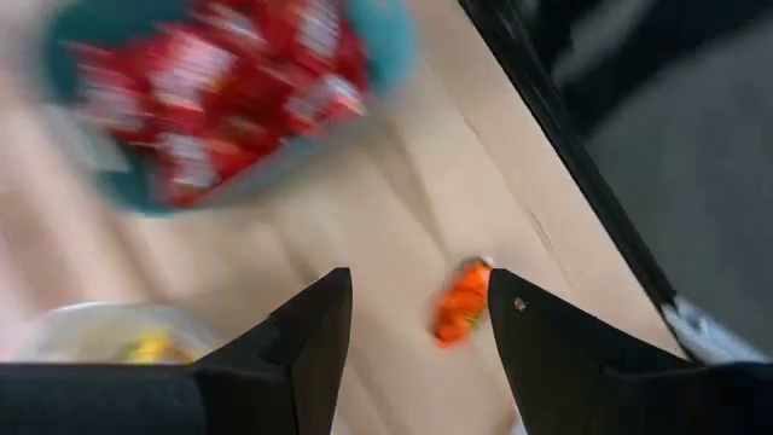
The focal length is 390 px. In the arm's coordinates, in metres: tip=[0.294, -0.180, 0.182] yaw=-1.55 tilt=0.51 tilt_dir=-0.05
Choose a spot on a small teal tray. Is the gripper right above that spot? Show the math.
Small teal tray: at (105, 23)
Spot straight below the gripper: (393, 285)
Offset right in the image: about -0.184 m
Offset up in the image: about 0.162 m
Image right, in the arm's axes = (cos(yaw), sin(yaw)) = (cos(-1.55), sin(-1.55)) = (0.021, -1.000)
Image up, in the arm's axes = (-sin(yaw), cos(yaw)) = (1.000, 0.021)
Move = offset right * image right + offset up * image up = -0.184 * (0.021, -1.000) + 0.162 * (1.000, 0.021) = (0.158, 0.187) m
Target = tip + move = (0.294, -0.180) + (0.158, 0.187) = (0.452, 0.007) m
Distance to move = sqrt(0.158^2 + 0.187^2) = 0.245 m
Lined up (within 0.02 m)? 0.245 >= 0.02, so no
